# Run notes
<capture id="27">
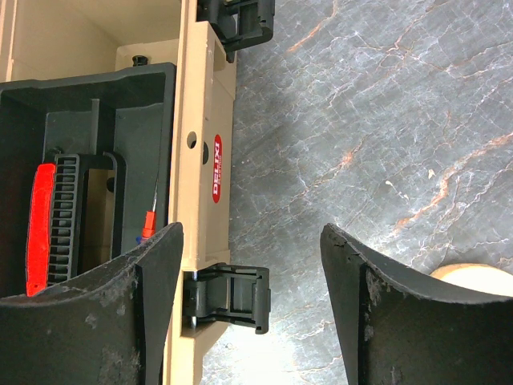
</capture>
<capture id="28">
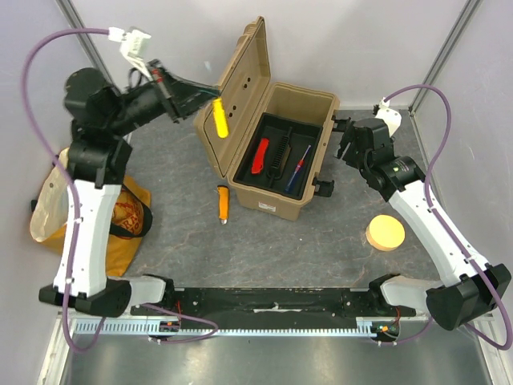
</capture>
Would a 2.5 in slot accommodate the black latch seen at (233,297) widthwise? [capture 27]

Yep.

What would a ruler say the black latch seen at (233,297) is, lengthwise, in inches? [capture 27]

2.7 in.

